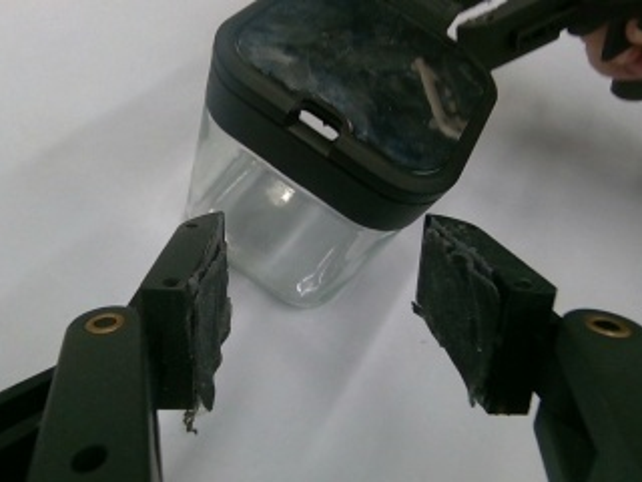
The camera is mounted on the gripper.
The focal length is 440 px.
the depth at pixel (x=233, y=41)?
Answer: 11.3 centimetres
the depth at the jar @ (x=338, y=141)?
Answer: 10.6 centimetres
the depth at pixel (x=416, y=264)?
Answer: 20.7 centimetres
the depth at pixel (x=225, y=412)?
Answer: 14.5 centimetres
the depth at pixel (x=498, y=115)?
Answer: 29.6 centimetres
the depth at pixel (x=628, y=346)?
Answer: 6.8 centimetres
